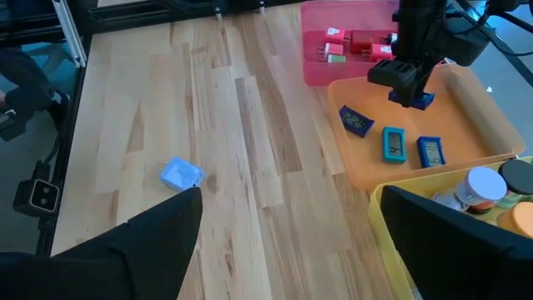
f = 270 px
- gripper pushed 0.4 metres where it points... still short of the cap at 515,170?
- no
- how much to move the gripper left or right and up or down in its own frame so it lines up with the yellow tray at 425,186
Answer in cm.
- right: 21.5 centimetres, then down: 13.2 centimetres
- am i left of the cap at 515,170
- yes
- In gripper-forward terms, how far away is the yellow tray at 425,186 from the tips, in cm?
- approximately 25.3 centimetres
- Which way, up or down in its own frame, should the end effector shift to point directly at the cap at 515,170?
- down
